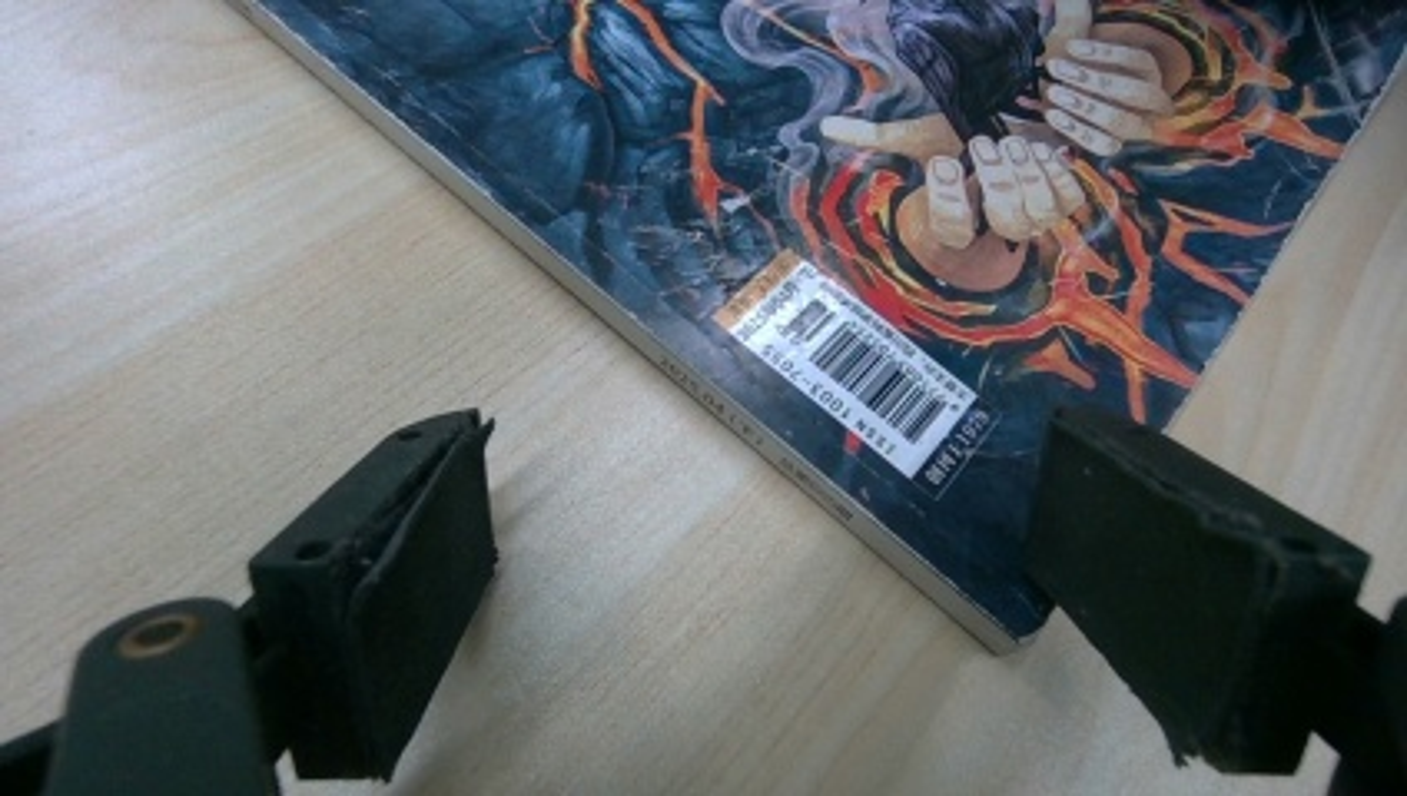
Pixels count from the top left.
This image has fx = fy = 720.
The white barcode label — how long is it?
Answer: ~39 millimeters
